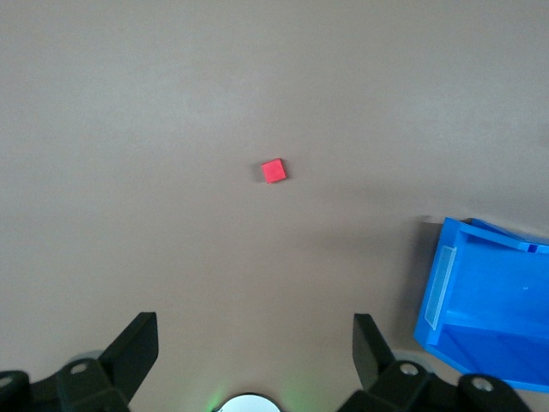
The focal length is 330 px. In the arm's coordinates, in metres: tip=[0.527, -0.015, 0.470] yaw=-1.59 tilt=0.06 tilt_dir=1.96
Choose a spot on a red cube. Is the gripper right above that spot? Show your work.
Red cube: at (273, 171)
Where the gripper would land: (285, 214)
Gap right in the image ≈ -0.021 m
Gap up in the image ≈ 0.082 m
Image right, in the arm's axes = (cos(yaw), sin(yaw)) = (cos(-1.59), sin(-1.59)) = (-0.019, -1.000)
Image up, in the arm's axes = (-sin(yaw), cos(yaw)) = (1.000, -0.019)
Move = gap right × image right + gap up × image up = -0.021 × (-0.019, -1.000) + 0.082 × (1.000, -0.019) = (0.082, 0.019) m
Goal = tip + move = (0.527, -0.015) + (0.082, 0.019) = (0.609, 0.004) m
Distance to move = √(0.082² + 0.019²) = 0.084 m
Lined up (within 0.02 m)? 0.084 ≥ 0.02, so no
